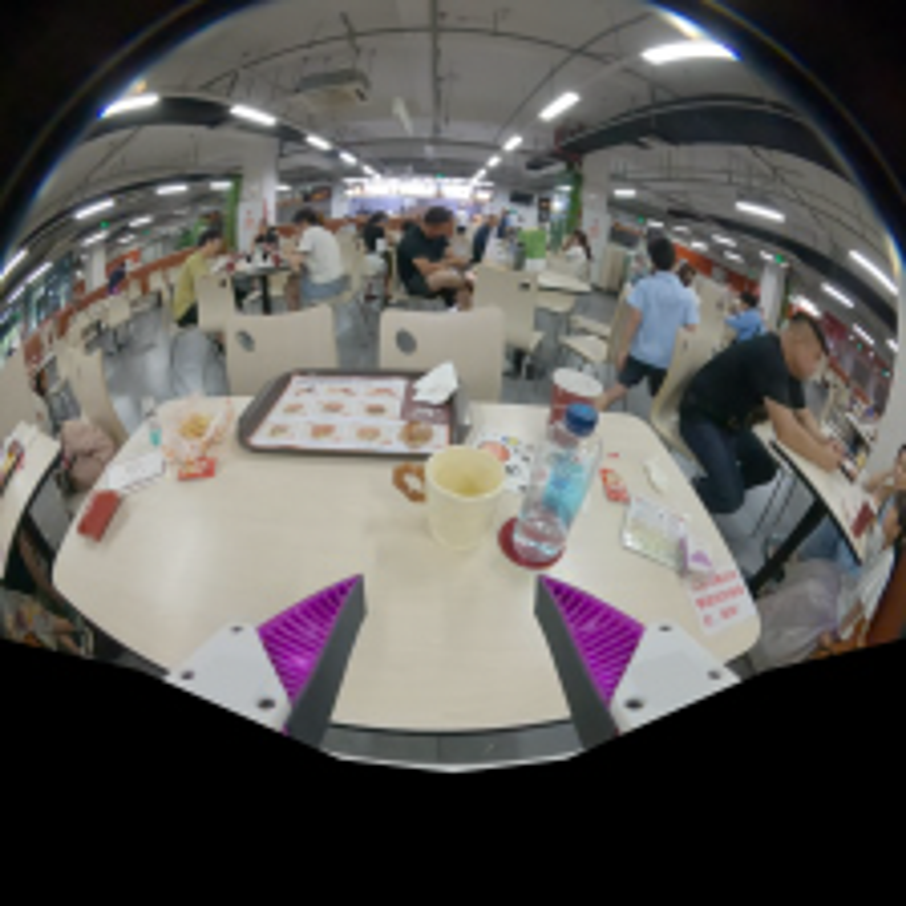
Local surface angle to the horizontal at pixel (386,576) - 0°
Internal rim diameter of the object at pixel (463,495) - 3.2 inches
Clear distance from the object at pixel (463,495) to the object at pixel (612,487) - 8.4 inches
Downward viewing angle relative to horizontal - 39°
